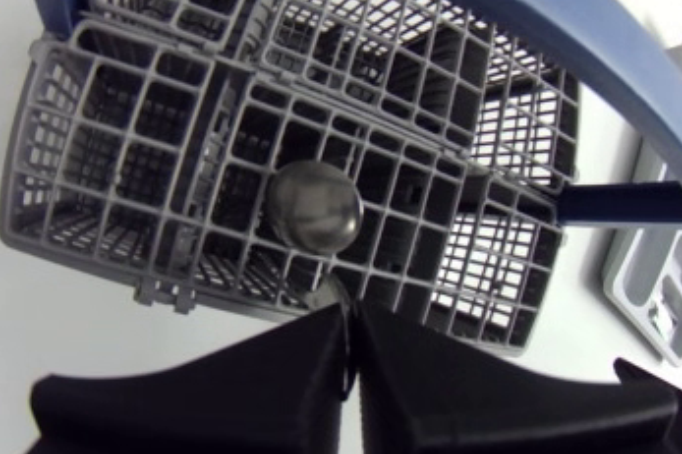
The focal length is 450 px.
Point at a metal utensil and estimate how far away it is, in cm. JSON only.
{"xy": [313, 193], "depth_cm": 12.3}
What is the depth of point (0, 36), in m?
0.186
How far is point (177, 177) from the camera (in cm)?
12.9
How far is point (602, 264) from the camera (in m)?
0.400
